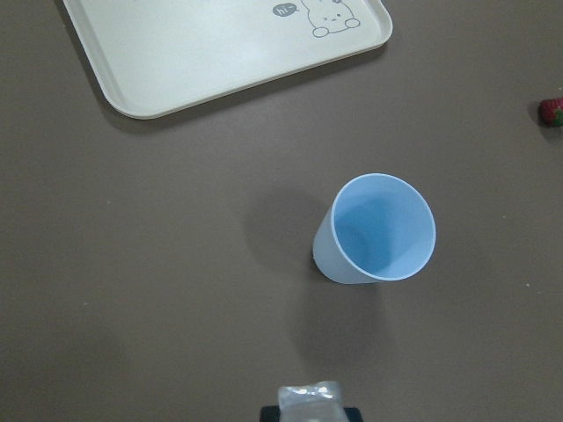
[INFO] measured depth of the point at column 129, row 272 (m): 0.316
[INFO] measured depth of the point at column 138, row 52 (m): 0.378
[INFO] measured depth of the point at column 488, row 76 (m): 0.462
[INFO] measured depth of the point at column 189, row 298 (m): 0.319
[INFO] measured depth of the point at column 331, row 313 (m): 0.338
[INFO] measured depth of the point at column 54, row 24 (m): 0.371
